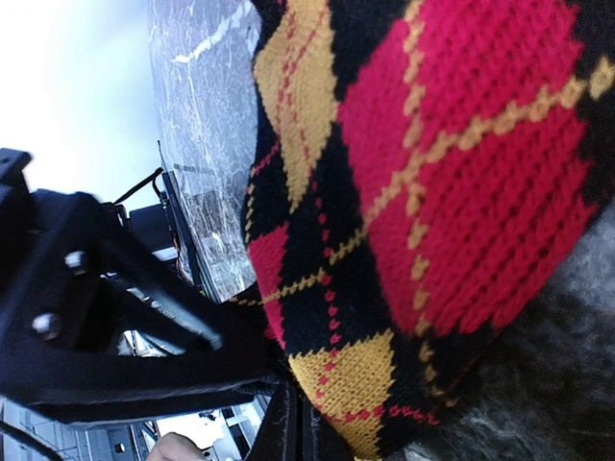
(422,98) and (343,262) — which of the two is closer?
(422,98)

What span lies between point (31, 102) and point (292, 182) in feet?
1.966

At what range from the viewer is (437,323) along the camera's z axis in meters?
0.044

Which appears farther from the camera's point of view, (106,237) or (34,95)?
(34,95)

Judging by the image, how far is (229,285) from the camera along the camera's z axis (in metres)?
0.212

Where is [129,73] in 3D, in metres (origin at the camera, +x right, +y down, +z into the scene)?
(-0.285, -0.267, 0.462)

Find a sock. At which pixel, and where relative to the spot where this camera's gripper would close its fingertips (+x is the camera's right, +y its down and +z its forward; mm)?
(461, 173), offset (18, -59, -59)

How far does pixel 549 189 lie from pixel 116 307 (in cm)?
13.8

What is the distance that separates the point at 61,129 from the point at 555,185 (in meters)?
0.647

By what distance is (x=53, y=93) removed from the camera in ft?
1.368

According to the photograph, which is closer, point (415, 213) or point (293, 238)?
point (415, 213)

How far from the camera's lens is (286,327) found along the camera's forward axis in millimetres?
79

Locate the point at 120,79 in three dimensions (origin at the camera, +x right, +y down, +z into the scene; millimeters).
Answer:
(-301, -258, 462)

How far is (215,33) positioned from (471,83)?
11.4cm

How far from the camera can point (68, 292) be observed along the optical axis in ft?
0.254

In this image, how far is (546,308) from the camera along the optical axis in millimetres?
30

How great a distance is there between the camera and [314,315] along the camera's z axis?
2.81 inches

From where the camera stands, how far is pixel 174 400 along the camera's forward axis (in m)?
0.099
